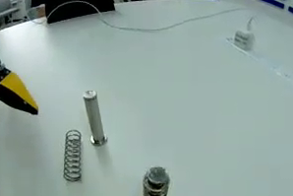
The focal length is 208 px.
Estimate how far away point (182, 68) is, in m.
0.325
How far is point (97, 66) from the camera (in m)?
0.326
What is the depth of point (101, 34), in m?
0.443
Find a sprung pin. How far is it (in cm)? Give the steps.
Location: (155, 192)
Opposite edges: (142, 193), (167, 193)
Size in the image = 167 - 142 = 25 px
Actual size: about 1.5 cm
Distance from the camera = focal length * actual size / size in the image = 208 * 1.5 / 25 = 12.5 cm
